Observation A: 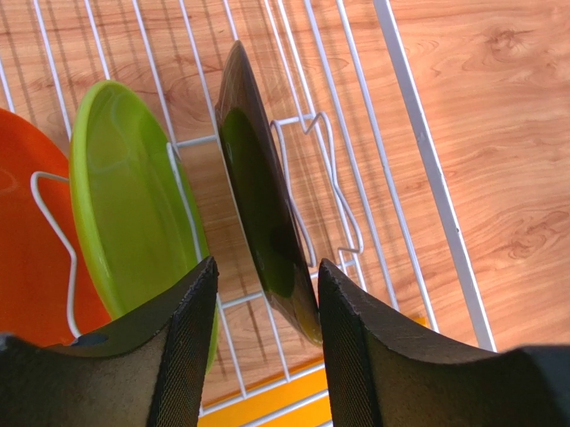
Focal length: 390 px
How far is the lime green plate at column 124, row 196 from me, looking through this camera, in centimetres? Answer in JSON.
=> {"answer_cm": 14.9}
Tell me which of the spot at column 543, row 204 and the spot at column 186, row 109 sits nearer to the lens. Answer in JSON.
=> {"answer": "spot at column 186, row 109"}
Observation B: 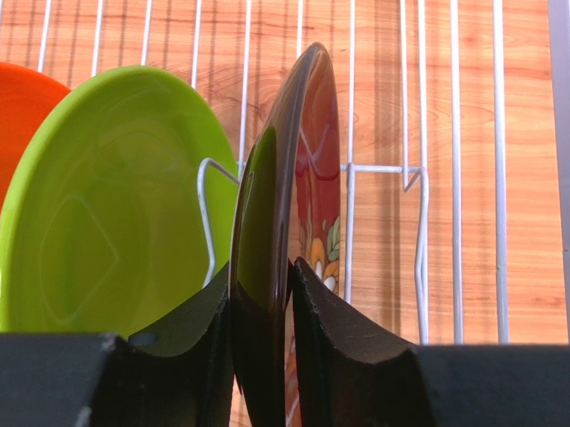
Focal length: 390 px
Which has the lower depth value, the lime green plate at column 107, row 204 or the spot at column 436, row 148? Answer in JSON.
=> {"answer": "lime green plate at column 107, row 204"}
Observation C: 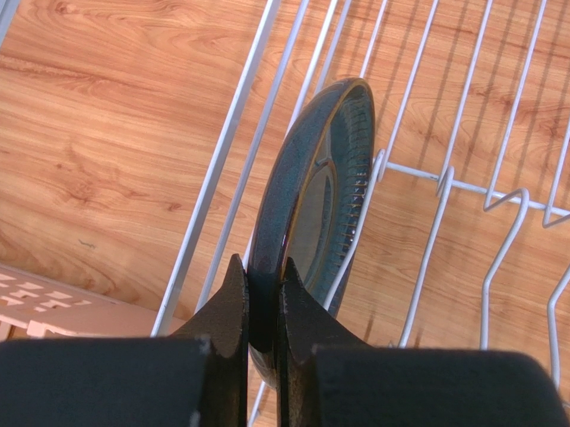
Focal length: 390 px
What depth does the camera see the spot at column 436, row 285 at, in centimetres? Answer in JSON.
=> {"answer_cm": 23.8}
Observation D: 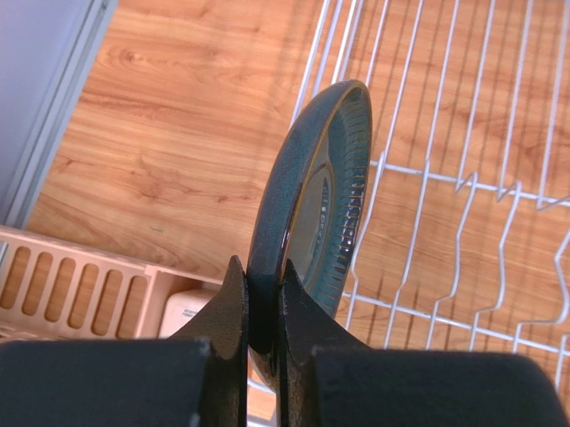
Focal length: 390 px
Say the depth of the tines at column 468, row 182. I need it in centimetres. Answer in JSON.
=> {"answer_cm": 33.4}
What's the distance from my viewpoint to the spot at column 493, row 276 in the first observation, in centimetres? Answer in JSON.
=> {"answer_cm": 34.4}
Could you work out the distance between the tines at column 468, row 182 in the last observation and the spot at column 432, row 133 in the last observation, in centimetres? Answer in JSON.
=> {"answer_cm": 5.3}
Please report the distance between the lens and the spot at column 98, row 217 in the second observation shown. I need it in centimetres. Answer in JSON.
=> {"answer_cm": 12.3}
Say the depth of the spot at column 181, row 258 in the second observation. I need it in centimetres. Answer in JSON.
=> {"answer_cm": 16.6}
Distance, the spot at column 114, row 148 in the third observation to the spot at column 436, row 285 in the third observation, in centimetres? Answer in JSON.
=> {"answer_cm": 23.3}
